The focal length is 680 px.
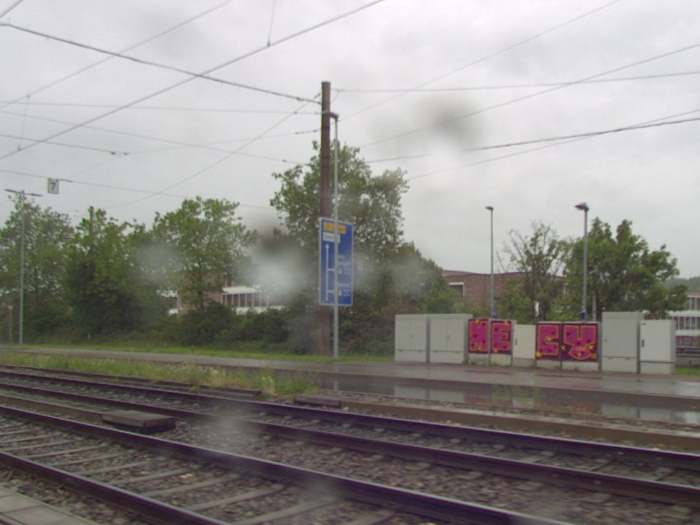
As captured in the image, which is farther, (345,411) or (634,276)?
(634,276)

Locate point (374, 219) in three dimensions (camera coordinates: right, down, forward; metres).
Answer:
(1.71, -2.75, 45.95)

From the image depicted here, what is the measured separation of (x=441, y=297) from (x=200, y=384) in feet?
135

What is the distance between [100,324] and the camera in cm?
5960

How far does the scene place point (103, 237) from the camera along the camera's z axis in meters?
59.5

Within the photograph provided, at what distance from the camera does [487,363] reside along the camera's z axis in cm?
2121

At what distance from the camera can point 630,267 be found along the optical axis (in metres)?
35.4

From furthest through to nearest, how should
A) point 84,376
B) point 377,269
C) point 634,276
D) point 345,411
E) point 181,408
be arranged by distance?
point 377,269, point 634,276, point 84,376, point 181,408, point 345,411

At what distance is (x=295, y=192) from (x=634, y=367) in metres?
29.7

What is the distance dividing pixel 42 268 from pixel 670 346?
58.1 metres

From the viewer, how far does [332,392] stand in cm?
1377

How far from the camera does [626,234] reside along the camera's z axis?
36.4m

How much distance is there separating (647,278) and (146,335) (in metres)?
40.5

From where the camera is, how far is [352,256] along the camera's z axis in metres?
28.6

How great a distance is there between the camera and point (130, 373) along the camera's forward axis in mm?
17479

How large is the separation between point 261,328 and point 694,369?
35.3m

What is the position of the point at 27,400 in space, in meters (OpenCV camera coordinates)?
(-5.83, 2.44, 12.53)

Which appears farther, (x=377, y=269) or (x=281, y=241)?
(x=281, y=241)

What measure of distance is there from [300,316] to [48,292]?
33370mm

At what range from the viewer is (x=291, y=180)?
44.1 meters

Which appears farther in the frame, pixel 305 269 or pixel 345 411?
pixel 305 269

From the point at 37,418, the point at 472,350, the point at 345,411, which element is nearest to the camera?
the point at 37,418

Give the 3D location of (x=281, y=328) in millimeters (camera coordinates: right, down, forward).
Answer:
(-4716, 4486, 47389)
